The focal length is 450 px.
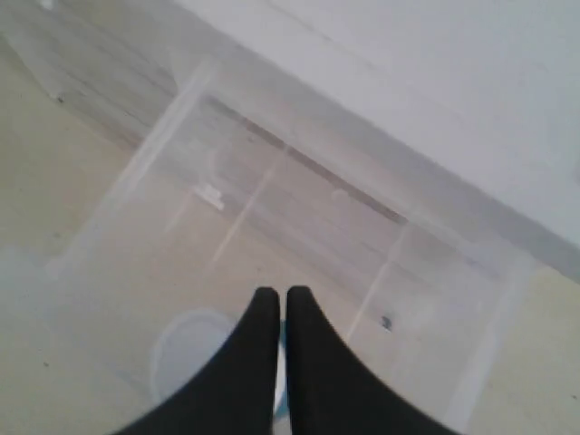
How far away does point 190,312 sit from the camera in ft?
1.131

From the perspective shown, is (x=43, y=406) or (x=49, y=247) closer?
(x=43, y=406)

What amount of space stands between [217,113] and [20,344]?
0.776 feet

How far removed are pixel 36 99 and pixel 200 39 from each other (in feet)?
1.009

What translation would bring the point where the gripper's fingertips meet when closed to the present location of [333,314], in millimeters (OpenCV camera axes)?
(35, 59, 230)

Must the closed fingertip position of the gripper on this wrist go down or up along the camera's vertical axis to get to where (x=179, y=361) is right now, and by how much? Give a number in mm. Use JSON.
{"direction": "down", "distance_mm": 88}

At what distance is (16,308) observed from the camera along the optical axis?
33.9 cm

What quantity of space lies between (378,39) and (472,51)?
32mm

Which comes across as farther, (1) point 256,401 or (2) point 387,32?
(2) point 387,32

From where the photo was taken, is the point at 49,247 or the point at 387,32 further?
the point at 49,247

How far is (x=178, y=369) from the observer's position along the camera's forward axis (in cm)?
33.1

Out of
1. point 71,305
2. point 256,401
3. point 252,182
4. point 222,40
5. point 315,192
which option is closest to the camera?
point 256,401

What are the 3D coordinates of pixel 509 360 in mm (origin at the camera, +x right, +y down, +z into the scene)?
(169, 123, 344)

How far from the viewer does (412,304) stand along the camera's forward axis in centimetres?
31.7

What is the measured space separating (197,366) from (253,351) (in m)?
0.274

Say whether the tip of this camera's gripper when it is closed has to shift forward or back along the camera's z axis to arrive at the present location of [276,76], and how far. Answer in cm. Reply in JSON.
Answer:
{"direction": "forward", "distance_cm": 2.6}

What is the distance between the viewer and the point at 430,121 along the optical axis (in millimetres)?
139

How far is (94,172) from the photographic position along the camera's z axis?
0.377m

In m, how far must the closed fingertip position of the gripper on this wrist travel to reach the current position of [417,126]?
0.070

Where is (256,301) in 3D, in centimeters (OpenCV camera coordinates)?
(-0.8, 2.4, 10.6)

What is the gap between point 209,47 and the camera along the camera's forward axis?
15.6 cm

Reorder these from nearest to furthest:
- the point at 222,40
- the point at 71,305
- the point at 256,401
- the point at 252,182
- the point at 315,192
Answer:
1. the point at 256,401
2. the point at 222,40
3. the point at 315,192
4. the point at 252,182
5. the point at 71,305

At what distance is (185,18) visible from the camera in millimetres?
150

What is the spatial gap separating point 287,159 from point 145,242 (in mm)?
164

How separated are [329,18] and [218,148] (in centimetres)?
14.5

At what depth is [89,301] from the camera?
1.128 feet

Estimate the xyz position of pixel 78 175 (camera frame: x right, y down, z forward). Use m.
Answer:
(-0.175, -0.020, 0.376)
